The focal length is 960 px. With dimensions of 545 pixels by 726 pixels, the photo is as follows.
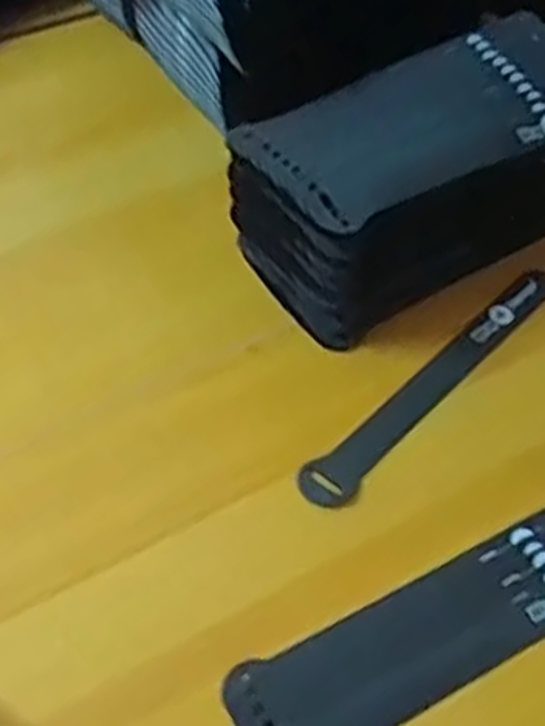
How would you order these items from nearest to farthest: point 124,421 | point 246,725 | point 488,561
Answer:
point 246,725 < point 488,561 < point 124,421

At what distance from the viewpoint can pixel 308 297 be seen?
1.624 feet

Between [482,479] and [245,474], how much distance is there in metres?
0.360

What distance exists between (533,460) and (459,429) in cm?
6.3

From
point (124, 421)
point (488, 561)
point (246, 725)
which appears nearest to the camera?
point (246, 725)

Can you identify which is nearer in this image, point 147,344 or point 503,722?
point 503,722

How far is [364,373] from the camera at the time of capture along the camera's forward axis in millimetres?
496

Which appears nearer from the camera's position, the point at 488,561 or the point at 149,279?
the point at 488,561

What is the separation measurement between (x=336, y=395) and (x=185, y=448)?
3.21 inches

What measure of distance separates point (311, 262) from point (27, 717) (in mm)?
238

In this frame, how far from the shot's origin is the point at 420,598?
0.421 m

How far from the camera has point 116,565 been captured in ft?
1.453

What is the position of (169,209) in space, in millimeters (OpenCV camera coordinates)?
(-59, -88, 553)

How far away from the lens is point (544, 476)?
2.506 feet

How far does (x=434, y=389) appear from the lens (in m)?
0.503

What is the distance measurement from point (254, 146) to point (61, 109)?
7.88 inches

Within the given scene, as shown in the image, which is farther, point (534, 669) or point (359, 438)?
point (359, 438)

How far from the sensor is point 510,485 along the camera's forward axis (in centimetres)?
77.6

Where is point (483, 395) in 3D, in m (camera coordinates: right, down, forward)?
(0.166, 0.026, 0.756)

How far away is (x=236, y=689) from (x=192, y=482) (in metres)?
0.111

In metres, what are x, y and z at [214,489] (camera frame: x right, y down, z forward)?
(-0.028, 0.062, 0.472)

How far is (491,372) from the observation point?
74.6 cm

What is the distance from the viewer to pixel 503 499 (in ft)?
2.564
